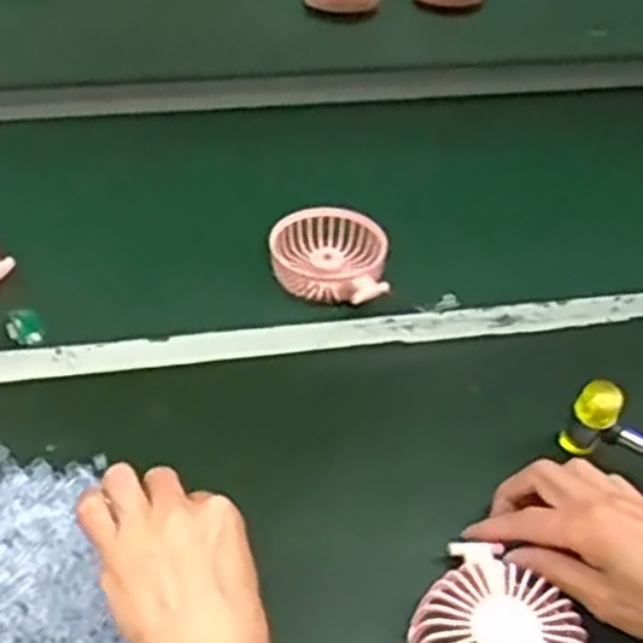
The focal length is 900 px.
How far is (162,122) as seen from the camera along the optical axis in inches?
38.14

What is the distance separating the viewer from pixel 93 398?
574mm

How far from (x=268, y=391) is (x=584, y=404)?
0.646ft

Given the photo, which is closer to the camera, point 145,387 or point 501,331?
point 145,387

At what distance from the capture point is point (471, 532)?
50.1 cm

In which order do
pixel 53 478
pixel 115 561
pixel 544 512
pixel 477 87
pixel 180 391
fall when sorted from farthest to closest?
pixel 477 87 > pixel 180 391 > pixel 53 478 > pixel 544 512 > pixel 115 561

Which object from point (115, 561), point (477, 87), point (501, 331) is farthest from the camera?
point (477, 87)

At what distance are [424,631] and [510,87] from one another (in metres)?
0.653

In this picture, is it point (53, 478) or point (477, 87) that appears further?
point (477, 87)

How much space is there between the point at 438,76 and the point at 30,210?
453mm

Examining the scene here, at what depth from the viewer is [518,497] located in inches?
19.78

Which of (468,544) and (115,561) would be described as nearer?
(115,561)

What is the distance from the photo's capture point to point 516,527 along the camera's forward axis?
1.569ft

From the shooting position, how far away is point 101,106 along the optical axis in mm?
940

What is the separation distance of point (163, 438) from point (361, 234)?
0.271 meters

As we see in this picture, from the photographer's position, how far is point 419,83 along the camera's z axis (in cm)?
94.4

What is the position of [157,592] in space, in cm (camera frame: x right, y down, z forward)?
(-7.5, 12.3, 40.7)

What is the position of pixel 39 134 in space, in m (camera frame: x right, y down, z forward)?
(-0.288, -0.190, 0.940)

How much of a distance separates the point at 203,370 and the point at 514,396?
20.5 centimetres

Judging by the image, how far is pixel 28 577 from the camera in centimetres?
46.6

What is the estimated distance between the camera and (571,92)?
0.944 m

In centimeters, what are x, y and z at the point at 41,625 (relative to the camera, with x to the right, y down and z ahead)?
(-14.1, 15.4, 45.2)

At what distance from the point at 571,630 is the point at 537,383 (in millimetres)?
197
